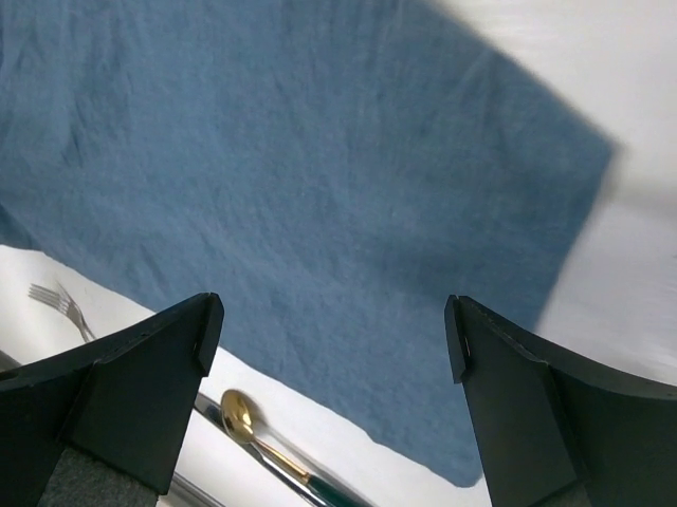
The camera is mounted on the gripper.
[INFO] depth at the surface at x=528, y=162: 189 millimeters.
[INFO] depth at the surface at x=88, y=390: 79 millimeters.
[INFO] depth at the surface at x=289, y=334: 293 millimeters.
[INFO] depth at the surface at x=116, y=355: 89 millimeters.
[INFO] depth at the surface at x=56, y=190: 386 millimeters.
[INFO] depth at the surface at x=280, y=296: 288 millimeters.
